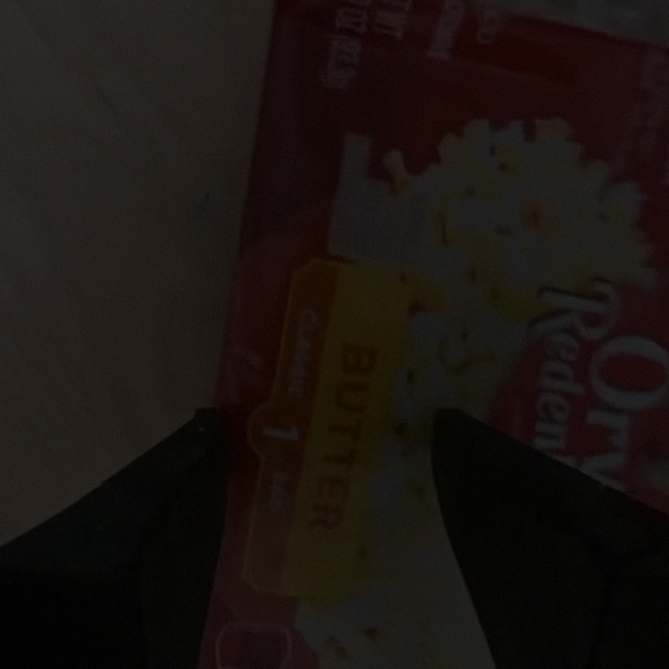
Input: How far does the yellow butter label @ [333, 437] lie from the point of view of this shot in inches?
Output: 4.2 inches.
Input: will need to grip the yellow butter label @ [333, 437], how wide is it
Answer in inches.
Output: 0.9 inches.
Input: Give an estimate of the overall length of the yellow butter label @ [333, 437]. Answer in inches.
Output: 2.4 inches.
